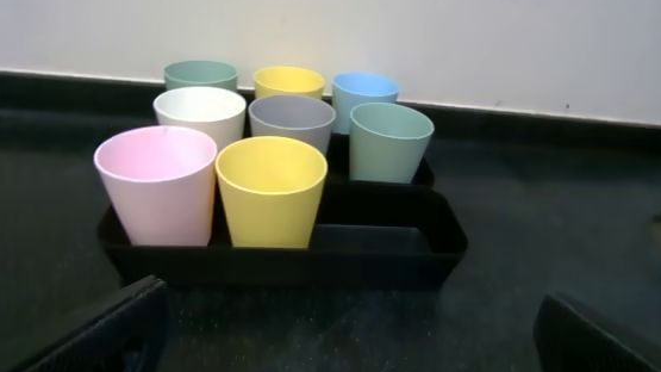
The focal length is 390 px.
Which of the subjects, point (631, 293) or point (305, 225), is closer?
point (305, 225)

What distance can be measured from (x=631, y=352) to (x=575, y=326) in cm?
1.2

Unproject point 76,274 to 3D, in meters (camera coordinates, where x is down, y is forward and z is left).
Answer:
(0.066, 0.283, 0.187)

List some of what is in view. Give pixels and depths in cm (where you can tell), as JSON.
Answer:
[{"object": "pink cup", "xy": [160, 184], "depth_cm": 24.1}, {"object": "tray", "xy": [375, 233], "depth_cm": 36.2}, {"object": "yellow cup", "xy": [270, 190]}]

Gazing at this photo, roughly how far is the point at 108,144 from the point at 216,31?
250mm

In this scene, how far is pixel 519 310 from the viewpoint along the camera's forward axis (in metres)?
0.30

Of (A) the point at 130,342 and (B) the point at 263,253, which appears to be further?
(B) the point at 263,253

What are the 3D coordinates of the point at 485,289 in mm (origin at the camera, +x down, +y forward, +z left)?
(87, 323, -131)

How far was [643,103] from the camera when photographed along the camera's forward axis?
1.800 ft

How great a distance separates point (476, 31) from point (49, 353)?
522 mm

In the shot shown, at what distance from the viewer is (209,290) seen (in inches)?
11.29

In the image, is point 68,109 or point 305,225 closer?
point 305,225

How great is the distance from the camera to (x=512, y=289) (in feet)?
1.07

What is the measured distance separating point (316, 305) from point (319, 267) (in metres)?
0.03

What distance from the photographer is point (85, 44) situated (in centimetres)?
46.6

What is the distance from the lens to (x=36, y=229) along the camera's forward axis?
12.53 inches

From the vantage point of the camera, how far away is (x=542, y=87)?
20.60 inches

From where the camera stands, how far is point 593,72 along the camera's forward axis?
52.0cm
